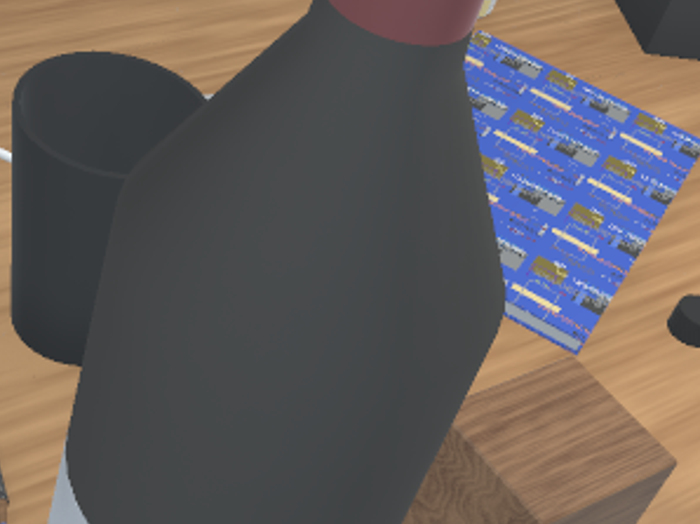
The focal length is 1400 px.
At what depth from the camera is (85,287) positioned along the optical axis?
1.777 feet

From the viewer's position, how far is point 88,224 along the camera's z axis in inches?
20.31

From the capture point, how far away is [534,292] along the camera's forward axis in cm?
68.3

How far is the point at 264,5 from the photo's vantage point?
32.66 inches

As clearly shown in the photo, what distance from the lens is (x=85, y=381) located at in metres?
0.322
